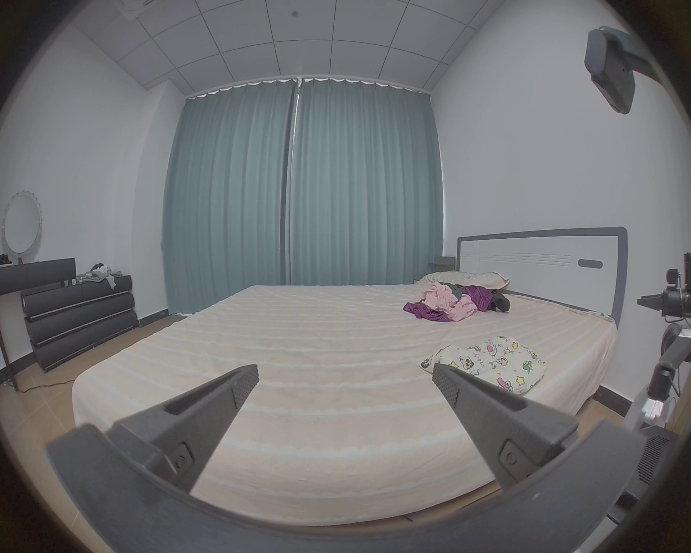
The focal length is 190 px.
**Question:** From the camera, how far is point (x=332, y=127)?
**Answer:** 1.720 m

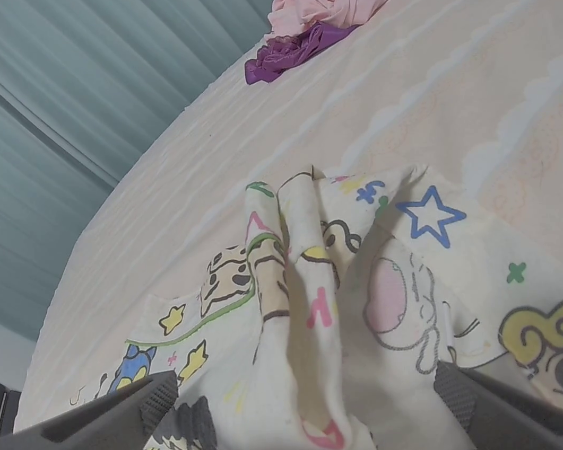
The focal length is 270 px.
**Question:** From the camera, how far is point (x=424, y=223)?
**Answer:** 0.104 m

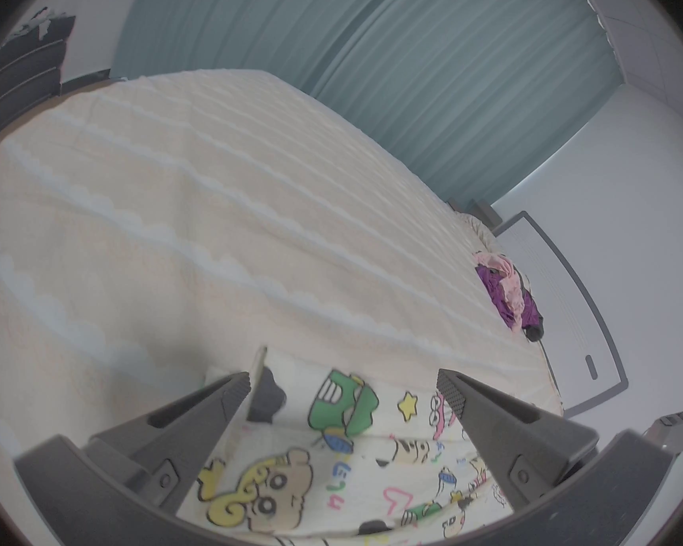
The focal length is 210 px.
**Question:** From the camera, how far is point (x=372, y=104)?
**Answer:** 1.071 m

